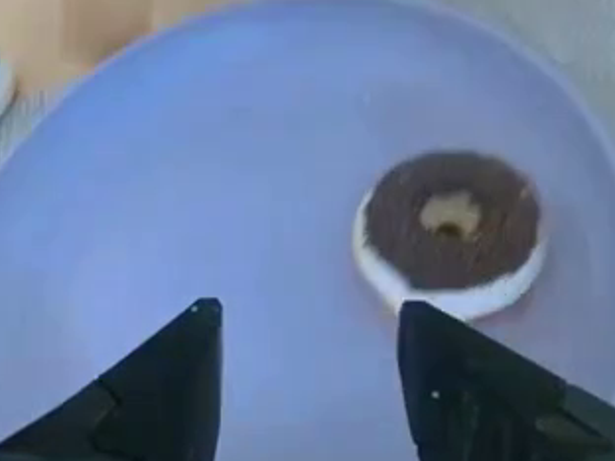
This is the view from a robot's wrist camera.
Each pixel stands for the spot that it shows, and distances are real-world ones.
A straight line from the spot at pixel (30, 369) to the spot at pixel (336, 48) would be 15 centimetres long.
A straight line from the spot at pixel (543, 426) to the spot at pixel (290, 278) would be 13 centimetres long.
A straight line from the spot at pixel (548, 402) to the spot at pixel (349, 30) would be 18 centimetres long.
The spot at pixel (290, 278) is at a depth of 20 centimetres.
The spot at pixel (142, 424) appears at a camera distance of 7 centimetres.
